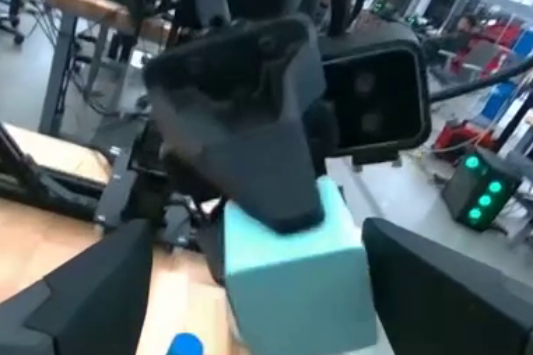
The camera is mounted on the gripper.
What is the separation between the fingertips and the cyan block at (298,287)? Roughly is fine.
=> 2 cm
